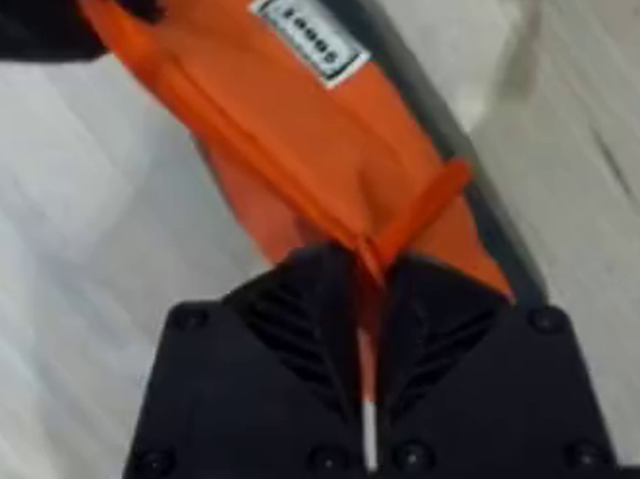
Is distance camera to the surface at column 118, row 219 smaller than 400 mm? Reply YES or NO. YES
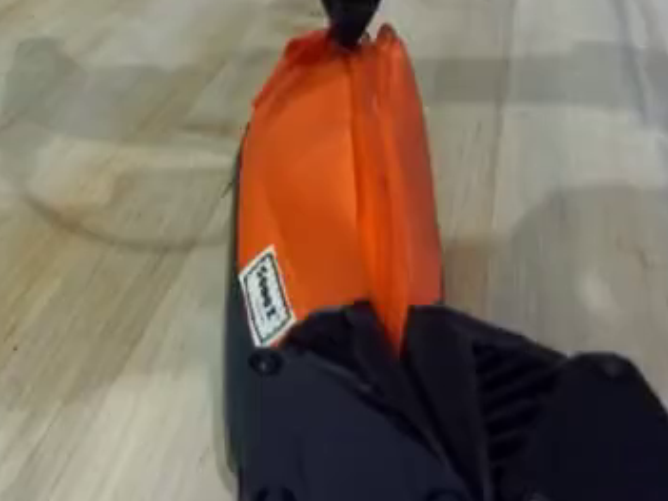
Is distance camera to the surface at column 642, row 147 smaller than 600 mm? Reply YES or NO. YES
